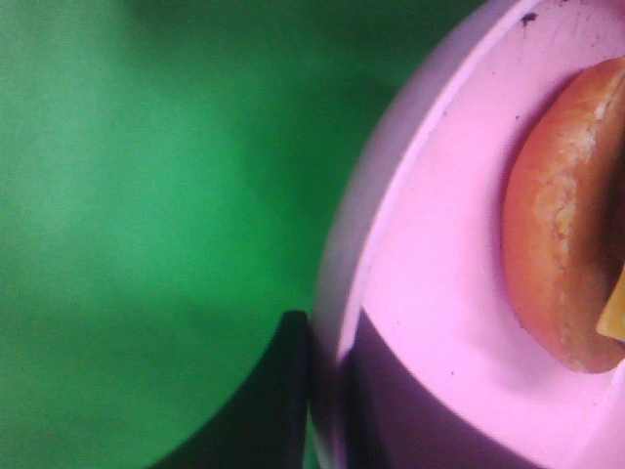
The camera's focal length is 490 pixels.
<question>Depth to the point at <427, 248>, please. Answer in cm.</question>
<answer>around 13.1 centimetres</answer>
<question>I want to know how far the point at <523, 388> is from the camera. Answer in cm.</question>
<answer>around 15.7 centimetres</answer>
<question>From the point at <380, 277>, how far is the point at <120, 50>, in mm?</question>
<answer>around 125 millimetres</answer>
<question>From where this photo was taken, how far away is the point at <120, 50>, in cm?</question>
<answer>around 17.5 centimetres</answer>
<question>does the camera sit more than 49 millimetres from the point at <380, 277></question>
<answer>yep</answer>
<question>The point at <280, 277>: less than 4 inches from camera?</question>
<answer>nope</answer>
